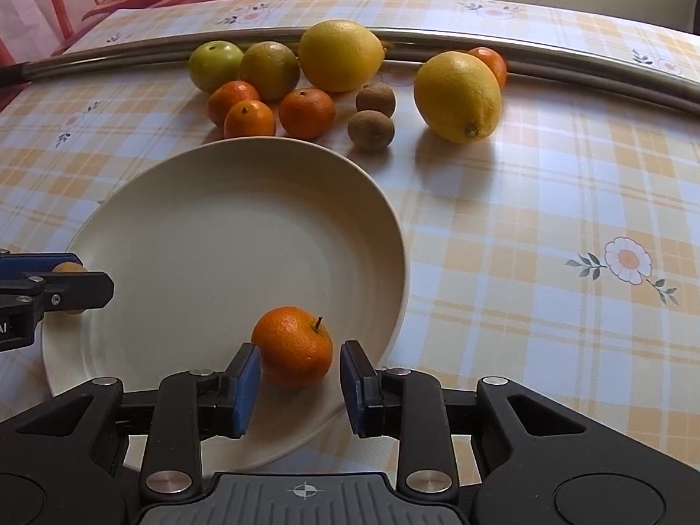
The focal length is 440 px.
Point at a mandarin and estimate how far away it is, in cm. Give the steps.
Pixel: (291, 345)
Opposite edges: (278, 308), (310, 387)
Apparent size = √((310 − 278)² + (387 − 308)²) = 85 px
Real size ≈ 3.3 cm
Distance = focal length × real size ÷ apparent size = 440 × 3.3 ÷ 85 = 17.1 cm
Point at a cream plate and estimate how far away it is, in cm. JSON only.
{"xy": [214, 220], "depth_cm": 26.8}
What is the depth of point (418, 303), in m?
0.212
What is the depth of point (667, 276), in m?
0.183
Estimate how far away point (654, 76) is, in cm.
24.2
